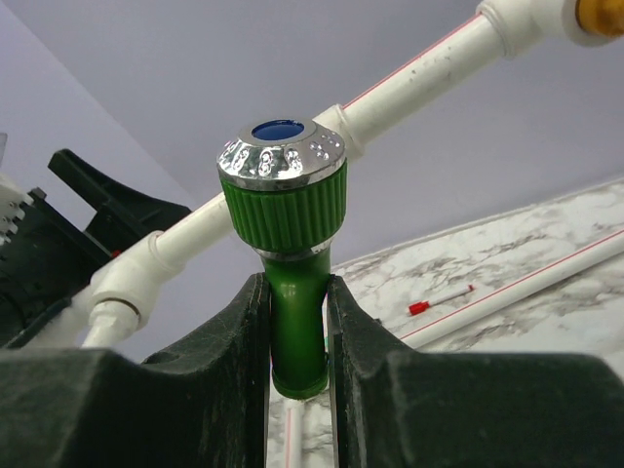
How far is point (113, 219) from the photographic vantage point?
28.6 cm

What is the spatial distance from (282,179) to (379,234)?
718 millimetres

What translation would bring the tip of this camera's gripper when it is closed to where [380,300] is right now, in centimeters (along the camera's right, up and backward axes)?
(12.5, -9.6, -54.4)

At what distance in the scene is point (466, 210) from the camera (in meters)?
0.701

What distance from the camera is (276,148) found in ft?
0.331

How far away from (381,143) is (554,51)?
272 mm

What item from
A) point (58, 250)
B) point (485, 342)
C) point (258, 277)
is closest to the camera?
point (258, 277)

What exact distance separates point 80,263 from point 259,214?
247mm

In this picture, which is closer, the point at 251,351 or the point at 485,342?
the point at 251,351

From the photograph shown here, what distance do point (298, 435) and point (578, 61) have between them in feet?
2.111

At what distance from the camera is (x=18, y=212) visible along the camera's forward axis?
276mm

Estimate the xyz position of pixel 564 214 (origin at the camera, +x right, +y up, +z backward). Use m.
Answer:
(0.387, 0.035, -0.587)

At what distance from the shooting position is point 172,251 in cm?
24.5

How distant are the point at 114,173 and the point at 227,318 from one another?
76.9 cm

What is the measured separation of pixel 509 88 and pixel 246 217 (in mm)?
570

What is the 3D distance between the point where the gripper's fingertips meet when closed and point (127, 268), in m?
0.151

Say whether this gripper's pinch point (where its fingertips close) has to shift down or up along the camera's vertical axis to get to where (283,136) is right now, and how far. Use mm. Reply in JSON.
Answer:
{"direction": "up", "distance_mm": 48}

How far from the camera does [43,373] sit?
33mm

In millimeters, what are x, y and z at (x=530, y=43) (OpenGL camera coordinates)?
(104, 93, -181)

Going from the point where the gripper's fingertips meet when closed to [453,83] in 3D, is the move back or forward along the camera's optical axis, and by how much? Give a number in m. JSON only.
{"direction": "forward", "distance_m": 0.040}

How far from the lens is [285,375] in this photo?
12.3 centimetres

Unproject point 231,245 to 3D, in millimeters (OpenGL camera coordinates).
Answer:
(-204, -21, -935)

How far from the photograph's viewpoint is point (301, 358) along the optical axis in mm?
122

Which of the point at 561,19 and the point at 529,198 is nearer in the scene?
the point at 561,19

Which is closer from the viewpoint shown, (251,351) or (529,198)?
(251,351)

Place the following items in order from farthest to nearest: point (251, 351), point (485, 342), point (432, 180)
point (432, 180)
point (485, 342)
point (251, 351)

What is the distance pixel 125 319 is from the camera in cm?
22.6
